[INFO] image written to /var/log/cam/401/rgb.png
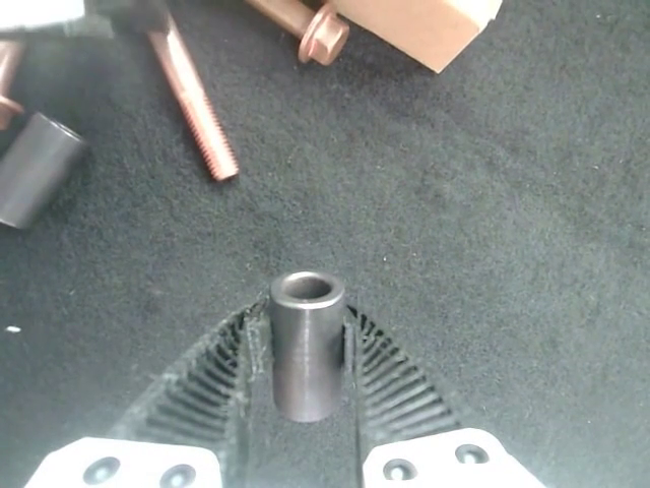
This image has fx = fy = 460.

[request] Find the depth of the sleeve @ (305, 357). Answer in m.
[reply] Approximately 0.113 m.
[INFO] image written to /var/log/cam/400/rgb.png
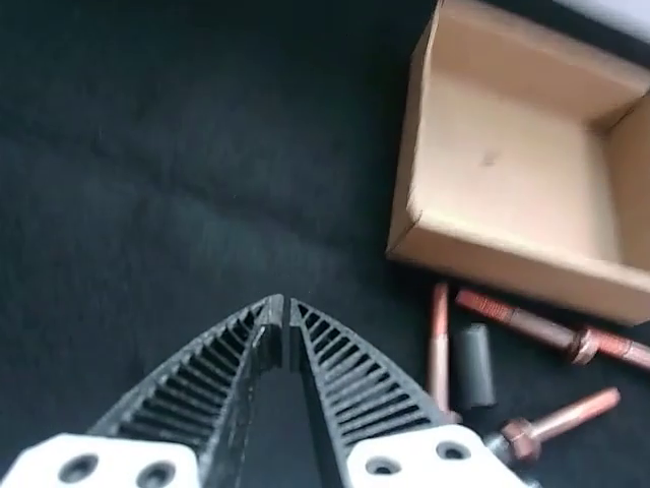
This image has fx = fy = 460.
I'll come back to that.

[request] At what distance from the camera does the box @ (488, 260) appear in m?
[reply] Approximately 0.204 m.
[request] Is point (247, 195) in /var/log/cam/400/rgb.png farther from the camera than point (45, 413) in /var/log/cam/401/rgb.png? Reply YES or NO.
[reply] YES.
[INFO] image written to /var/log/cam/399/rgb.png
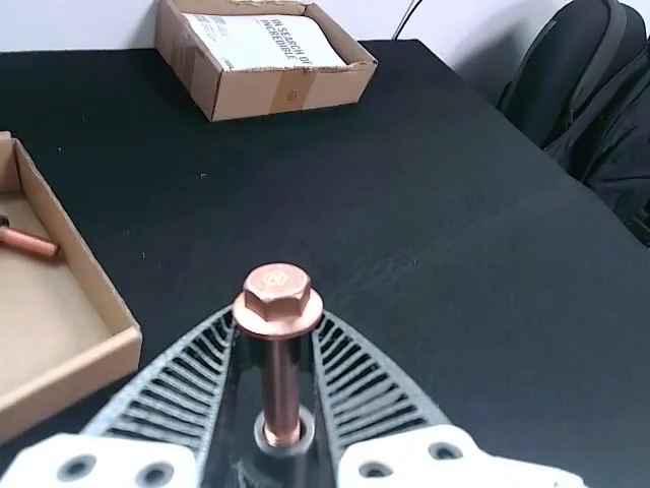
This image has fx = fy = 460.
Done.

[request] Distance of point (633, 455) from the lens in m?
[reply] Approximately 0.359 m.
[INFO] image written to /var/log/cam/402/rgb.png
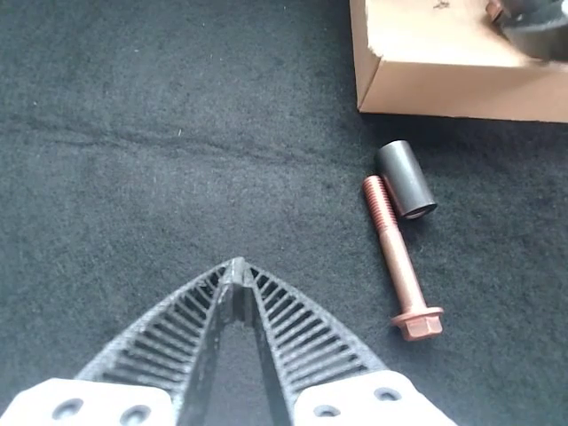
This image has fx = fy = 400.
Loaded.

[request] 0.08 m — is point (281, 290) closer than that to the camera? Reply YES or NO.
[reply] NO.
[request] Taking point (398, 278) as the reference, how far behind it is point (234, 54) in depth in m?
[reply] Approximately 0.065 m.
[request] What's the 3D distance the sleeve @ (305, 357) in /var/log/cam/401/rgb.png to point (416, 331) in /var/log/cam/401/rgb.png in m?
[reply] Approximately 0.075 m.
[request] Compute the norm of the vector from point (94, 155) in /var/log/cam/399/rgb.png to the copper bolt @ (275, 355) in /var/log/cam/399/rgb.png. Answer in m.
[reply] Approximately 0.278 m.
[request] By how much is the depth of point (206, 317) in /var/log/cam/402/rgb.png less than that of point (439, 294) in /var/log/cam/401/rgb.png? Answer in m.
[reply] 0.074 m.
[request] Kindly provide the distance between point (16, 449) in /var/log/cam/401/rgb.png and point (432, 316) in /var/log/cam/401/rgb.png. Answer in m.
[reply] Approximately 0.158 m.
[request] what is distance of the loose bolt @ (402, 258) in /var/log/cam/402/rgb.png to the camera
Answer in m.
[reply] Approximately 0.192 m.
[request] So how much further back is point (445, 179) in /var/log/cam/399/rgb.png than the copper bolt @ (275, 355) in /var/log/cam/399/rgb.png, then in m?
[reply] Approximately 0.387 m.
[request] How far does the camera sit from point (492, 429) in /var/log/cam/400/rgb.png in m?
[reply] Approximately 0.208 m.
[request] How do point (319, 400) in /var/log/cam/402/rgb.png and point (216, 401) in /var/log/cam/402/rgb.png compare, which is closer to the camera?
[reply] Point (319, 400) in /var/log/cam/402/rgb.png.
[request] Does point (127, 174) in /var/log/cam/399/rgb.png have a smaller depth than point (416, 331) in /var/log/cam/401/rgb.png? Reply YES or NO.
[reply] NO.
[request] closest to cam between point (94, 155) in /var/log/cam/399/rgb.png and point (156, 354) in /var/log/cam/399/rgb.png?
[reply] Point (156, 354) in /var/log/cam/399/rgb.png.
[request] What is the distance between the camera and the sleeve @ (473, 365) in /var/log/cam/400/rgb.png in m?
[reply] Approximately 0.196 m.
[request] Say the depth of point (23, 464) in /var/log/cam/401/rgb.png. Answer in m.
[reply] Approximately 0.163 m.
